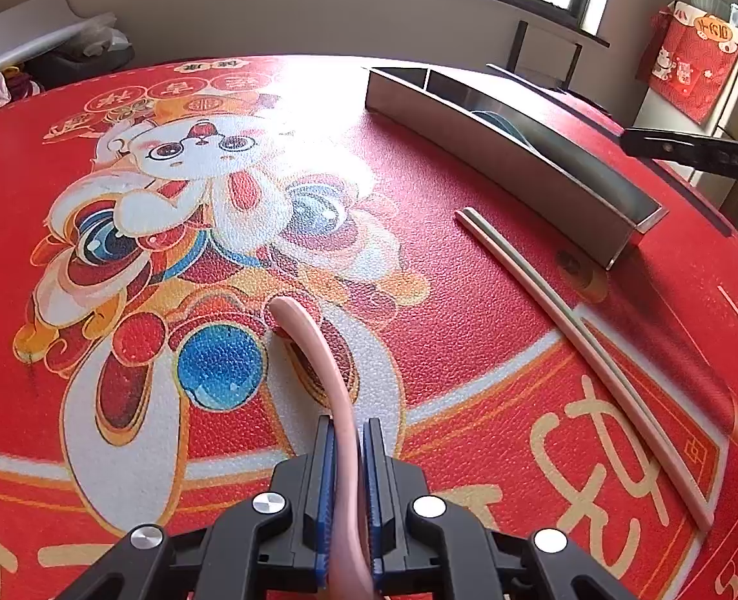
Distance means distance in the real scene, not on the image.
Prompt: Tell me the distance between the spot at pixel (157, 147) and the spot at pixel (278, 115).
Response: 110 mm.

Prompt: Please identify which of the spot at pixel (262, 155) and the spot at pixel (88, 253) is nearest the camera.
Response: The spot at pixel (88, 253).

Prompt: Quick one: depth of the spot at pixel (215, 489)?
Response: 109 mm.

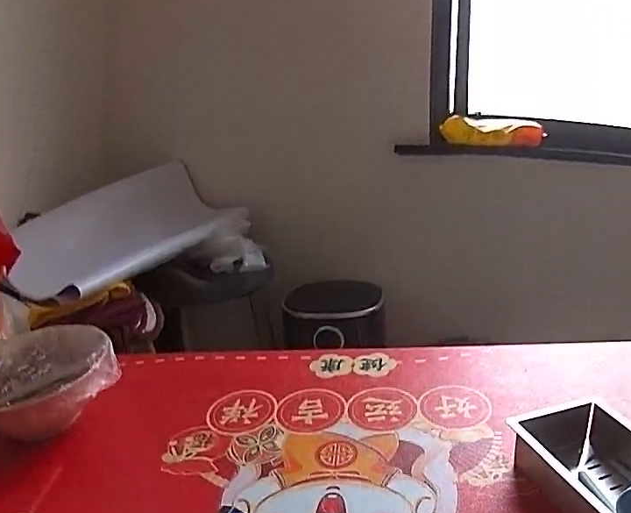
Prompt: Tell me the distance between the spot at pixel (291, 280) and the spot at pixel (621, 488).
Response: 1096 mm.

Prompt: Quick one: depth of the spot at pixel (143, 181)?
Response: 1248 mm.

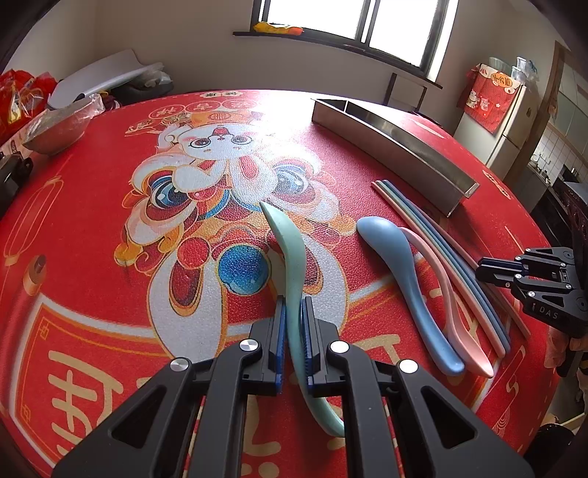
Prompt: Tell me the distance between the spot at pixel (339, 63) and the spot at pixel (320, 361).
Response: 1478 mm.

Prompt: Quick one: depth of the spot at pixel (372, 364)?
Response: 68 mm.

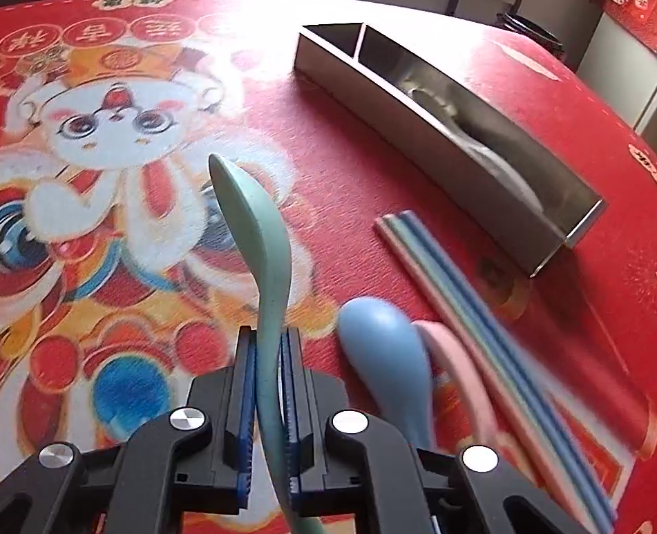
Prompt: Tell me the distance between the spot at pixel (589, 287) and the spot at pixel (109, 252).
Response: 311 mm.

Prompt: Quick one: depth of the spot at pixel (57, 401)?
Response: 143 mm.

